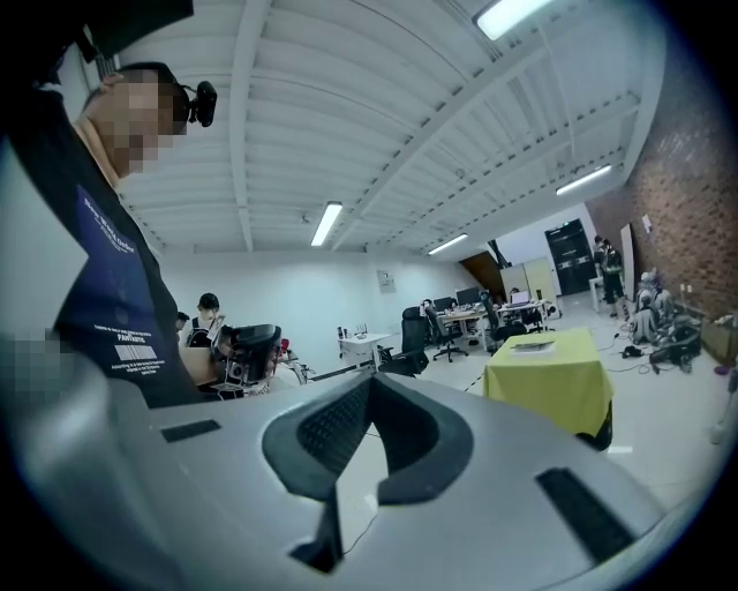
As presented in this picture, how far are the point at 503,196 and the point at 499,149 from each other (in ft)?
5.031

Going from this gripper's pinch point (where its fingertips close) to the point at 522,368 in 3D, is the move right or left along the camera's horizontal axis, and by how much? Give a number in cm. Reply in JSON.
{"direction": "right", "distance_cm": 79.3}

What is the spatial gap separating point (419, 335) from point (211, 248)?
4.053 meters

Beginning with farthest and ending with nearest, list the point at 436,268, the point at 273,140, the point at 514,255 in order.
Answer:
the point at 514,255 > the point at 436,268 > the point at 273,140

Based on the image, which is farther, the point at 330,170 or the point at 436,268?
the point at 436,268

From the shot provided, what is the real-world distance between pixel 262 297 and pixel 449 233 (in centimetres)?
480.5

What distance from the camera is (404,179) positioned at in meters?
2.253

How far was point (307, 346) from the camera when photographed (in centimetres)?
323.0

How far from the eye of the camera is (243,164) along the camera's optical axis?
133.7 centimetres

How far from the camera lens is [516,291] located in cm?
308.8

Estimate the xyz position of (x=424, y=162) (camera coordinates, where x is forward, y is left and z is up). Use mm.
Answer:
(1940, -726, 1690)

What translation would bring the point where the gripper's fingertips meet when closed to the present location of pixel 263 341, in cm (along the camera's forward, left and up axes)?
(15.0, 16.8, -3.0)

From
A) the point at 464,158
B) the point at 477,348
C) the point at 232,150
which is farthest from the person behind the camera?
the point at 477,348

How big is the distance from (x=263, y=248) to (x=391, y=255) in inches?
121.75

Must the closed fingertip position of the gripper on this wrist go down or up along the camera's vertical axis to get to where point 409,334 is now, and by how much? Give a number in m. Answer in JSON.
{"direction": "down", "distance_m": 0.543}

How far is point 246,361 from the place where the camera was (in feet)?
0.851

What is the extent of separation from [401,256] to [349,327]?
95.79 inches

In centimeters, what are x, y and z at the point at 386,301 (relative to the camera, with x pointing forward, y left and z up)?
(418.8, -41.3, -27.4)

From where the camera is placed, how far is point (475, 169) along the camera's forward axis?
206.9 centimetres

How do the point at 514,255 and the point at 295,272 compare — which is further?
the point at 514,255

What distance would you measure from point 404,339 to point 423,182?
2.375 meters

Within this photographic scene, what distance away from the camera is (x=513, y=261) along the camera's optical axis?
646.3 cm

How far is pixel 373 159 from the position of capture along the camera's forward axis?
1831 millimetres

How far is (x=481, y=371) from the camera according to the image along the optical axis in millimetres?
2198

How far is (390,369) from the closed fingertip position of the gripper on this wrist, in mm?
2185

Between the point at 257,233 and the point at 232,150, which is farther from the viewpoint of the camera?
the point at 257,233

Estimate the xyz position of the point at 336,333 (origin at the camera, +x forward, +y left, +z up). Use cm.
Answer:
(352.0, 69.8, -88.1)
